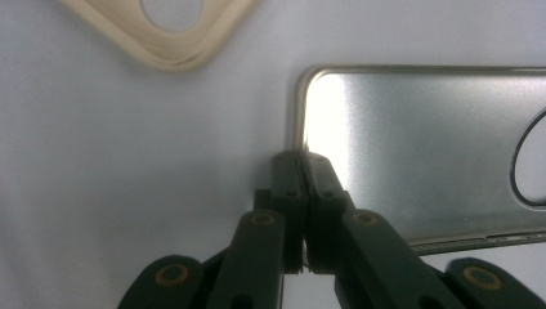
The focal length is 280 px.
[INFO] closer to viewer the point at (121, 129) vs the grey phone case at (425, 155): the point at (121, 129)
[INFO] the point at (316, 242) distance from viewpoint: 7.6 centimetres
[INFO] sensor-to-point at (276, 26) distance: 9.3 centimetres
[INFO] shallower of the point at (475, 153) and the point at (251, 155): the point at (251, 155)
